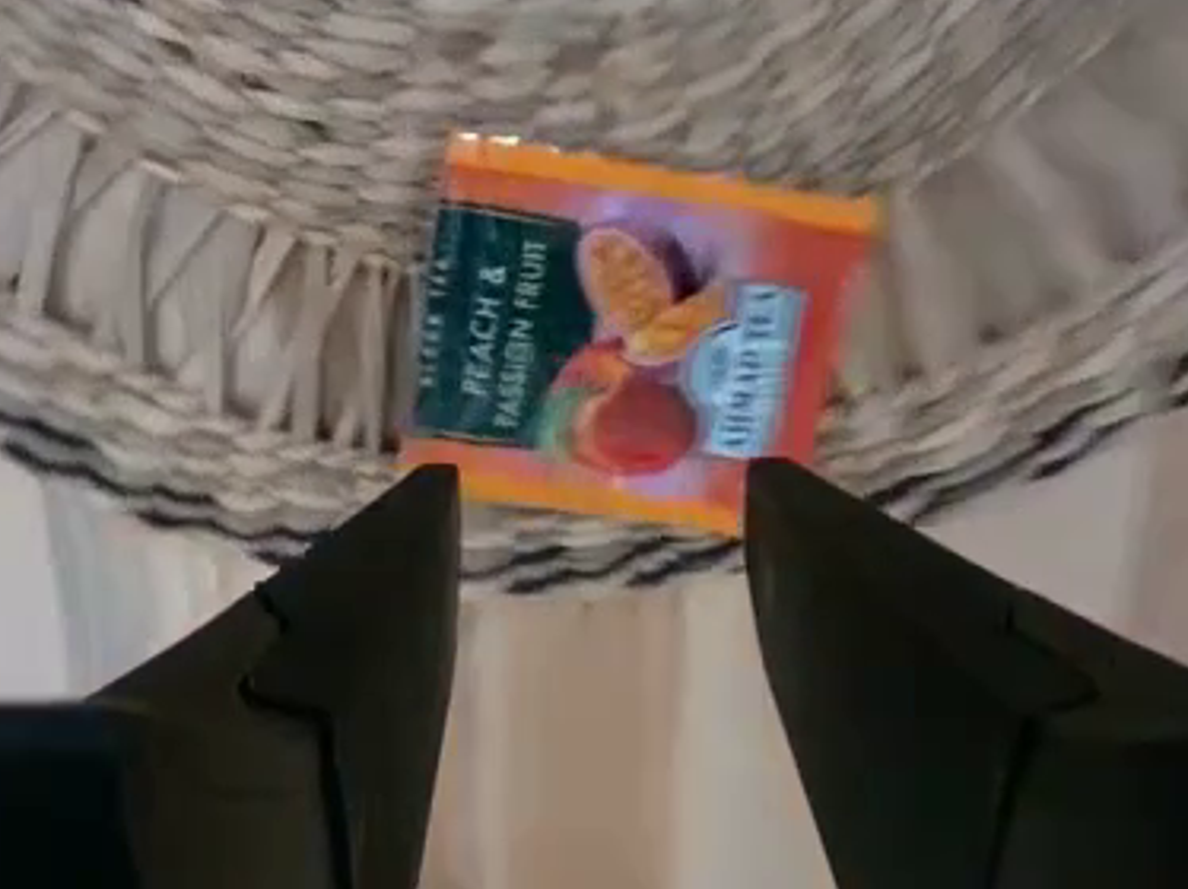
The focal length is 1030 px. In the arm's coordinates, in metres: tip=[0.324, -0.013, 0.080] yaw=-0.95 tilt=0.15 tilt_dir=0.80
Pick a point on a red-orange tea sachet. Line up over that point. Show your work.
Red-orange tea sachet: at (640, 338)
Going straight down, the gripper lands at: (583, 347)
Offset right in the image ≈ 0.010 m
Offset up in the image ≈ 0.002 m
Image right, in the arm's axes = (cos(yaw), sin(yaw)) = (cos(-0.95), sin(-0.95)) = (0.582, -0.813)
Image up, in the arm's axes = (-sin(yaw), cos(yaw)) = (0.813, 0.582)
Move = offset right * image right + offset up * image up = 0.010 * (0.582, -0.813) + 0.002 * (0.813, 0.582) = (0.007, -0.007) m
Target = tip + move = (0.324, -0.013) + (0.007, -0.007) = (0.331, -0.020) m
Distance to move = sqrt(0.007^2 + (-0.007)^2) = 0.010 m
Lined up before moving (within 0.02 m)? 0.010 < 0.02, so yes
